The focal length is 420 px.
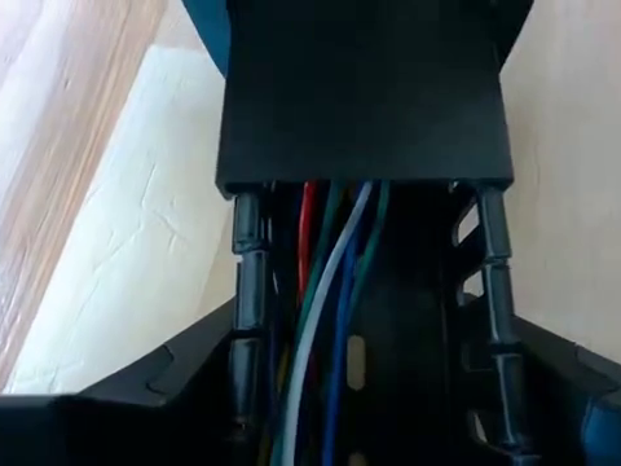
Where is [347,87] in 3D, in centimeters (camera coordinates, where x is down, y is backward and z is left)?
(-3.0, -8.8, -0.8)

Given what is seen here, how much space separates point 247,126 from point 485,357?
6.6 cm

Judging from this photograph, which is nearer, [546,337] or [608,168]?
[546,337]

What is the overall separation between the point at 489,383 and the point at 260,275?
0.050 meters

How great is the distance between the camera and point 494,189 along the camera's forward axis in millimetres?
83

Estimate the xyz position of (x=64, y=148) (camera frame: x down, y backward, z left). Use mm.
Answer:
(-36, -181, 106)

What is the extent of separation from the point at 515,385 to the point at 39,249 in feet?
0.572

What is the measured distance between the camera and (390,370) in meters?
0.111

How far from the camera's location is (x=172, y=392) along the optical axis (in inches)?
2.27

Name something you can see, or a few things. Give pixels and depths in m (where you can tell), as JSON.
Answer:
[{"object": "flat black cover", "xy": [368, 89], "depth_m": 0.087}, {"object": "cables", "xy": [311, 322]}]

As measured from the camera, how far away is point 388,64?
0.290 feet

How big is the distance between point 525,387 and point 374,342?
0.046 meters

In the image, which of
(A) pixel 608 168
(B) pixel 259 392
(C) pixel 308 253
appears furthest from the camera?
(A) pixel 608 168

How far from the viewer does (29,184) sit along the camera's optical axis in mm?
177

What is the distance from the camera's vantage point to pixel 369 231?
0.109 m

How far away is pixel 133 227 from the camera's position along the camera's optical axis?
0.166 m

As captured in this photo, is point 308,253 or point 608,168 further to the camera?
point 608,168

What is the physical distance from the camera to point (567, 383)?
61mm
